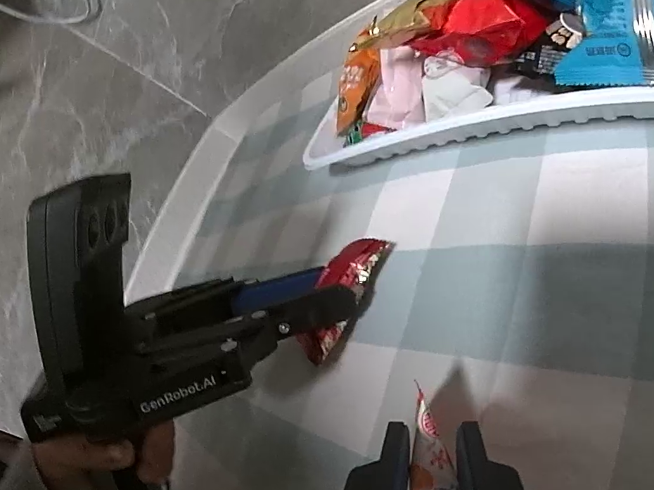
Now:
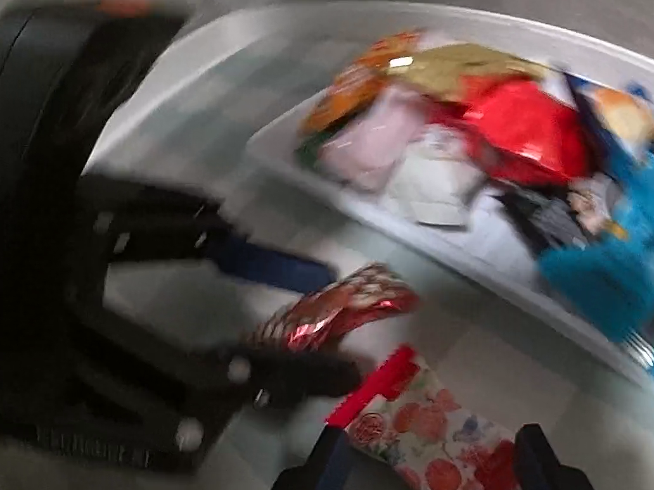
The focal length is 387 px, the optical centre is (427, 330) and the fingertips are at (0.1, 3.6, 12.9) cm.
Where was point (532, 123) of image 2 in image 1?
[487, 8]
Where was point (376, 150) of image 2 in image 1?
[402, 99]
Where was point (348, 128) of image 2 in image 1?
[371, 103]
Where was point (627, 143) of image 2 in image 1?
out of view
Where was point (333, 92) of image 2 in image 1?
[343, 94]
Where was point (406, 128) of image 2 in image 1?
[411, 73]
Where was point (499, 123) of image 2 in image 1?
[468, 24]
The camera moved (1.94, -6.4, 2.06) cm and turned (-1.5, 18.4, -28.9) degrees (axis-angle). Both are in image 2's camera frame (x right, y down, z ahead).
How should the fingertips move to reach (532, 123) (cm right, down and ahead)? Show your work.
Match in image 1: (487, 8)
Lens distortion: too large to triangulate
Depth by eye ≈ 14.6 cm
Right of the camera ≈ 4.5 cm
Down from the camera ≈ -9.0 cm
From the fingertips = (right, down, depth) − fingertips = (4.5, -9.0, 14.6) − (0.1, 3.6, 12.9) = (4.4, -12.6, 1.7) cm
Between the fingers? no
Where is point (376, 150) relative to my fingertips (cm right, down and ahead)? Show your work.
Match in image 1: (402, 99)
Lens distortion: too large to triangulate
Depth by eye ≈ 18.6 cm
Right of the camera ≈ -2.7 cm
Down from the camera ≈ -9.4 cm
From the fingertips = (right, down, depth) − fingertips = (-2.7, -9.4, 18.6) − (0.1, 3.6, 12.9) = (-2.8, -13.0, 5.7) cm
Between the fingers? no
